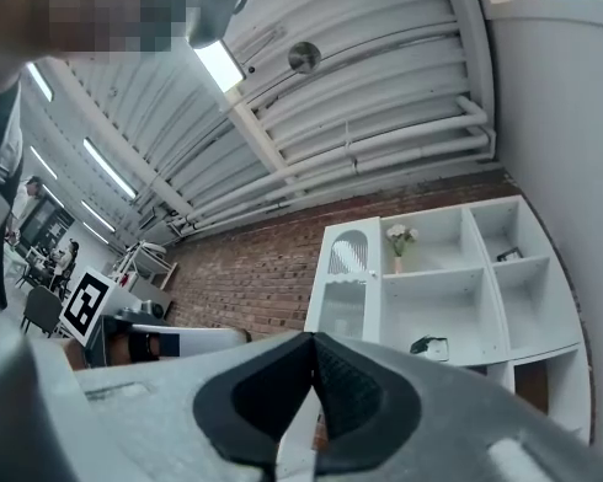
Question: Estimate how far the shelf at (451,282) lies from the surface at (391,123) in the physical scene. Use metres. Digits only.
Answer: 1.45

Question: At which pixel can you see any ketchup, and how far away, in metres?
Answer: not in the image

Question: How far from the surface at (265,169) is the surface at (271,86) in metres? Digits only.
Answer: 0.98

Question: The surface at (336,81) to the surface at (236,284), how far in metres? Digits only.
Answer: 2.08

